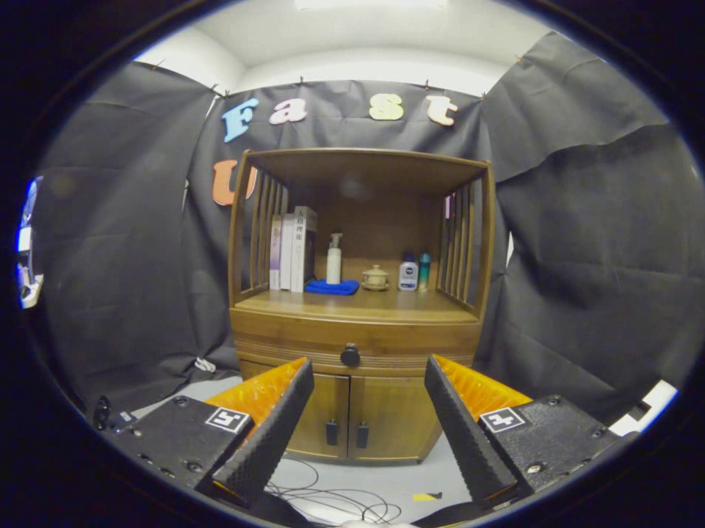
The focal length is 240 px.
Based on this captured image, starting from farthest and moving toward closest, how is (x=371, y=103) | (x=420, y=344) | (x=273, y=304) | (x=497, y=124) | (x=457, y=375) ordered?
(x=371, y=103) > (x=497, y=124) > (x=273, y=304) > (x=420, y=344) > (x=457, y=375)

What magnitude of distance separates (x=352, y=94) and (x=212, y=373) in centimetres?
214.2

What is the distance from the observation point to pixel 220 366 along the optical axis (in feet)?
3.935

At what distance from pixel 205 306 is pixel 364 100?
1664 millimetres

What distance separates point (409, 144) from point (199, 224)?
1.270 m

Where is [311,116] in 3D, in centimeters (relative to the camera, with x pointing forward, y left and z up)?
(107.7, 25.9, 96.7)

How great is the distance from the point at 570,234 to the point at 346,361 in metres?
0.826

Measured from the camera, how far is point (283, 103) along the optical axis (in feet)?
3.483

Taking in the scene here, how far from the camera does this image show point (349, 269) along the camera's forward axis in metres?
0.804

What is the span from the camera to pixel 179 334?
109.1 cm

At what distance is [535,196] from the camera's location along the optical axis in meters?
0.710

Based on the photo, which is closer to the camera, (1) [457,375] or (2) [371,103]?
(1) [457,375]

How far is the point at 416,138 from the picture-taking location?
3.418 feet

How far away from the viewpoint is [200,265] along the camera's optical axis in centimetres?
116.1

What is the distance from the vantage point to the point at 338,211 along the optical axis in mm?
797

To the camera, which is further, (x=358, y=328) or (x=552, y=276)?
(x=552, y=276)

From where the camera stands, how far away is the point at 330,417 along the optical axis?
18.96 inches

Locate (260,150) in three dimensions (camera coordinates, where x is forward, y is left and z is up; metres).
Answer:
(1.103, 0.529, 0.723)

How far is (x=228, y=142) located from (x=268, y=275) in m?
1.103

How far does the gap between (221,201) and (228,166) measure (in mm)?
242

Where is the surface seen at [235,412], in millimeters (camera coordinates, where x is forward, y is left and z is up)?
(67, 49, -67)

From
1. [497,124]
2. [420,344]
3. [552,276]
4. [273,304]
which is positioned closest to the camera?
[420,344]

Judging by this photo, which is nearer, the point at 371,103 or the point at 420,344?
the point at 420,344
